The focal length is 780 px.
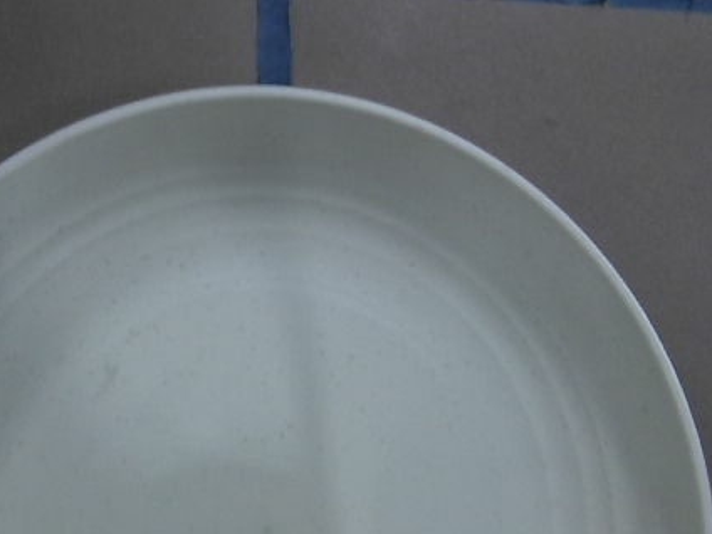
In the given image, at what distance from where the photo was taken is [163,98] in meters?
0.182

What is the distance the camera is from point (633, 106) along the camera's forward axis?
9.52 inches

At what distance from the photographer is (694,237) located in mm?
236

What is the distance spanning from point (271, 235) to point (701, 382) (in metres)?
0.127

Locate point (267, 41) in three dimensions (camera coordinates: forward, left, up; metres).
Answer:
(0.221, 0.025, 0.063)

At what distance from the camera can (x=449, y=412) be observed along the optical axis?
20.3 centimetres

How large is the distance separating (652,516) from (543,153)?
102mm

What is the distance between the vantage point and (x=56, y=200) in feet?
0.588

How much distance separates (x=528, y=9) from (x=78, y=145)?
141mm

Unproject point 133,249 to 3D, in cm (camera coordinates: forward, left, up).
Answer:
(19.2, 5.6, 0.4)

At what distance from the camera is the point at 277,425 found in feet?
0.635

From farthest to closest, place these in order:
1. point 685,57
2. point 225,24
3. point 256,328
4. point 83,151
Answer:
point 685,57 → point 225,24 → point 256,328 → point 83,151

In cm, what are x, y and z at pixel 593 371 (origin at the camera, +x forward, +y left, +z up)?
(20.0, -5.9, -2.6)

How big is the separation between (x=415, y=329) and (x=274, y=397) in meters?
0.041

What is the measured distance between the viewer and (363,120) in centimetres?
19.4

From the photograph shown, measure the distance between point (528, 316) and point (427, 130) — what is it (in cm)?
5.4

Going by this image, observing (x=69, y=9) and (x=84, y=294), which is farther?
(x=69, y=9)

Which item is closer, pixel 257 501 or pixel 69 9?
pixel 257 501

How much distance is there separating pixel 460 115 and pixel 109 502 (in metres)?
0.141

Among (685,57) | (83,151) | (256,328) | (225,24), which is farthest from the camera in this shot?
(685,57)

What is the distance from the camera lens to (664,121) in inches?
9.56

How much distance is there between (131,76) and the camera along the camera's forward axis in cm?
21.0

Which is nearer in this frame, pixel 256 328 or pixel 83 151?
pixel 83 151
